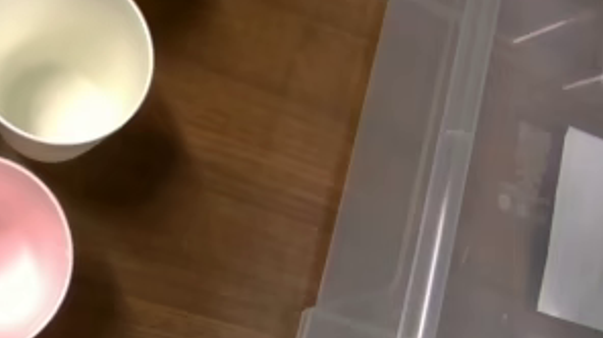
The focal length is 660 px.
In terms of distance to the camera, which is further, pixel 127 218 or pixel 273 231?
pixel 273 231

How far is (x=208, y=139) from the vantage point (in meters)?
0.364

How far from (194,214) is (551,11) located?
0.927ft

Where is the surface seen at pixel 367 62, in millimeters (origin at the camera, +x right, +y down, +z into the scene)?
(38, -64, 416)

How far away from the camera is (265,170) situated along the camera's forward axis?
37.4 cm

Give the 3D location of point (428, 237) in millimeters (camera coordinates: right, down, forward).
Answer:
(45, 25, 251)

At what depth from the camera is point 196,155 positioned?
359 millimetres

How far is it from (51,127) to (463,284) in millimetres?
253

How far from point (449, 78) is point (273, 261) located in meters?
0.143

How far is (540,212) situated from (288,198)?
167 millimetres

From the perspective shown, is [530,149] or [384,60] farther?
[530,149]

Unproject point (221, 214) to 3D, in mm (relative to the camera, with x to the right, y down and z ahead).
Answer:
(-44, 25, 357)

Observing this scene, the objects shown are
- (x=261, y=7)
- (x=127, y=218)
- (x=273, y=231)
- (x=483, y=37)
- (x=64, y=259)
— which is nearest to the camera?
(x=64, y=259)

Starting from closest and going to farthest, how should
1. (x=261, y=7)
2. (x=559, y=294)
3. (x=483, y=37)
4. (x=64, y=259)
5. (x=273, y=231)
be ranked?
(x=64, y=259), (x=483, y=37), (x=273, y=231), (x=261, y=7), (x=559, y=294)

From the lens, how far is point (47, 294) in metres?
0.260

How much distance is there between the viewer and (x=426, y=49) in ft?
1.061

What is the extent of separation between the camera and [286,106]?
0.387 meters

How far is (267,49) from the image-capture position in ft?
1.281

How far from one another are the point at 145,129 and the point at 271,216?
85mm

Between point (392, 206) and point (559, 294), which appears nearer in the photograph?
point (392, 206)

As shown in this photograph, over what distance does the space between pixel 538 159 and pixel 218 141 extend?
20.9 centimetres

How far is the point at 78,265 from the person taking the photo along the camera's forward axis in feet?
1.052

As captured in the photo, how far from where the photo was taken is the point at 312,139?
39.0 centimetres
